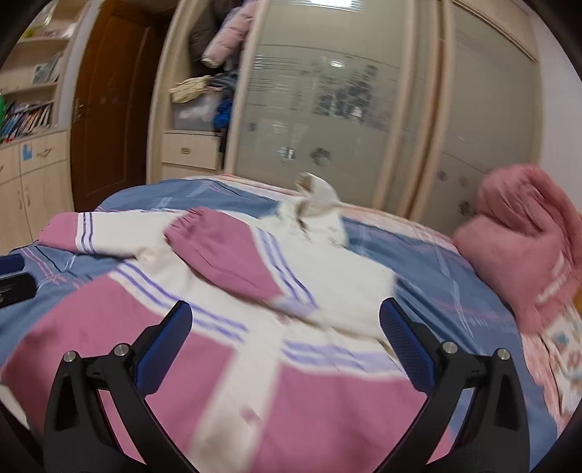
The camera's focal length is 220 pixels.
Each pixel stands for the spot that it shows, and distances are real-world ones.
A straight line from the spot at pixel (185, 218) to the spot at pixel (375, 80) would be 100 centimetres long.
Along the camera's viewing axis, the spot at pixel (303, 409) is 19 centimetres out.
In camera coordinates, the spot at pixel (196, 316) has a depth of 28 centimetres.
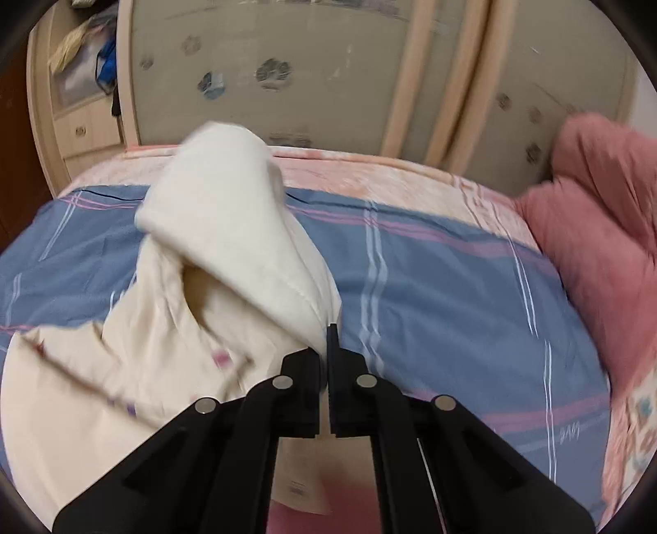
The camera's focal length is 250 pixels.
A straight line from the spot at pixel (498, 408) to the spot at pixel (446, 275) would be 21 centimetres long.
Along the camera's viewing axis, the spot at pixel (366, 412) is 7 centimetres out.
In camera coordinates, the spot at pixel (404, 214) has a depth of 44 centimetres.
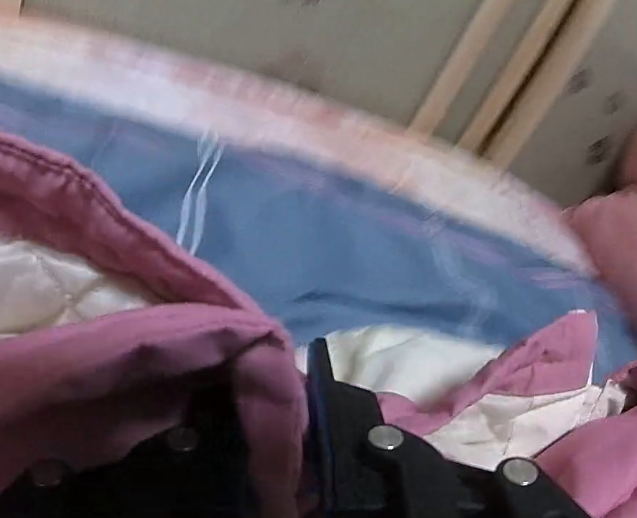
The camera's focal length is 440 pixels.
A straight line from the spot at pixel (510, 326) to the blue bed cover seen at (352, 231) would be 22 centimetres long.
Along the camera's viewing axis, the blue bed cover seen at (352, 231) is 45 centimetres out.
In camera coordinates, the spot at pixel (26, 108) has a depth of 34 centimetres.
